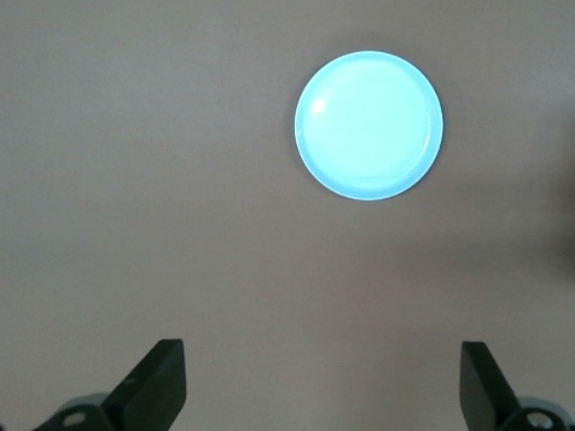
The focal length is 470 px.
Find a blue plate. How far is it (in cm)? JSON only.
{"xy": [367, 120], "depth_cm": 59.9}
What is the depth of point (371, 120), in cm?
59.8
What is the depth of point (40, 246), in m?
0.628
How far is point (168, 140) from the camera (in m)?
0.609
